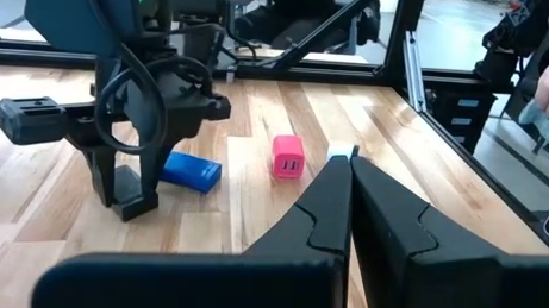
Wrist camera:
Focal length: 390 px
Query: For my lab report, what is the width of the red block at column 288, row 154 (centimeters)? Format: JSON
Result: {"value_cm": 3.4}
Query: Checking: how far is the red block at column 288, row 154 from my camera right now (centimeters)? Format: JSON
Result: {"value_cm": 41.7}
